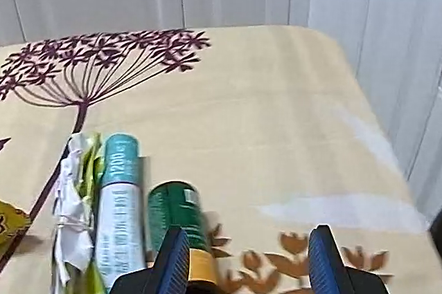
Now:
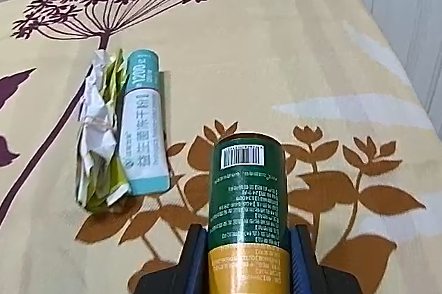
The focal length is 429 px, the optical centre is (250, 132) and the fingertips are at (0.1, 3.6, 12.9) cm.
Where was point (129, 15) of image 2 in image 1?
[109, 82]
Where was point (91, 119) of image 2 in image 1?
[66, 219]
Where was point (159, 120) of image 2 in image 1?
[138, 221]
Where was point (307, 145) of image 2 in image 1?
[293, 256]
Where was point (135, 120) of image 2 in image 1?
[112, 221]
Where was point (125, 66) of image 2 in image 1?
[102, 152]
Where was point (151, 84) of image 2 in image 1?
[130, 177]
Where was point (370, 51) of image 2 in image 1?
[361, 138]
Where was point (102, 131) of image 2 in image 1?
[78, 231]
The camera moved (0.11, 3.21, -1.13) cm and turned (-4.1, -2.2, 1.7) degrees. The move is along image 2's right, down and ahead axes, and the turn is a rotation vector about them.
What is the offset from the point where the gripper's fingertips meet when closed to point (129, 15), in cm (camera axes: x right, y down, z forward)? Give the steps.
In image 1: (109, 82)
Lens distortion: too large to triangulate
Depth by eye ≈ 28.5 cm
Right of the camera ≈ -8.5 cm
Down from the camera ≈ -8.2 cm
From the fingertips = (right, down, depth) − fingertips = (-8.5, -8.2, 28.5) − (0.1, 3.6, 12.9) = (-8.6, -11.8, 15.6) cm
Between the fingers? no
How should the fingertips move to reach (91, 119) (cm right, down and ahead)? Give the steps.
In image 1: (66, 219)
Lens distortion: too large to triangulate
Depth by eye ≈ 18.3 cm
Right of the camera ≈ -7.1 cm
Down from the camera ≈ -0.6 cm
From the fingertips = (right, down, depth) − fingertips = (-7.1, -0.6, 18.3) − (0.1, 3.6, 12.9) = (-7.2, -4.2, 5.4) cm
Between the fingers? no
